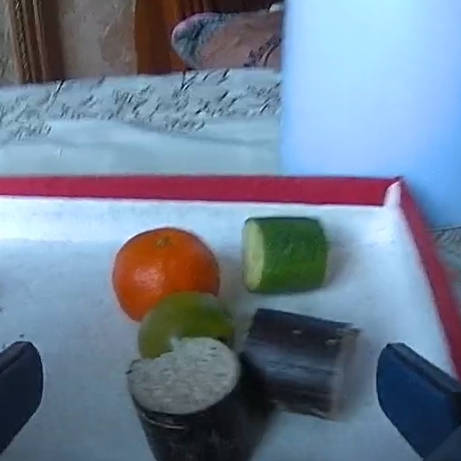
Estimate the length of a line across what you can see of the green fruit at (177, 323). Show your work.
Real size ≈ 3.2 cm
Edge pixels: (138, 330), (231, 314)
Size in the image = √((231 - 138)² + (330 - 314)²) = 94 px
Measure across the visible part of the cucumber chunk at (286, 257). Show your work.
Real size ≈ 3.3 cm
Edge pixels: (286, 216), (286, 294)
Size in the image = 294 - 216 = 78 px
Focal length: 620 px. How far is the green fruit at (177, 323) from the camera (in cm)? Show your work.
Distance = focal length × real size / size in the image = 620 × 3.2 / 94 = 21.1 cm
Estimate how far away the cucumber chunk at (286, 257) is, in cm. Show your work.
Distance = focal length × real size / size in the image = 620 × 3.3 / 78 = 26.2 cm
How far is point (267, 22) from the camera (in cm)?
112.4
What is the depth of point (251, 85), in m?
0.551
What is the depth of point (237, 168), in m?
0.393
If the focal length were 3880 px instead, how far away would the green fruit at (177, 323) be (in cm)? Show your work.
Distance = focal length × real size / size in the image = 3880 × 3.2 / 94 = 132.1 cm
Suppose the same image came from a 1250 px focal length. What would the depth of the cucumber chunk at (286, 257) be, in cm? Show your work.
Distance = focal length × real size / size in the image = 1250 × 3.3 / 78 = 52.9 cm
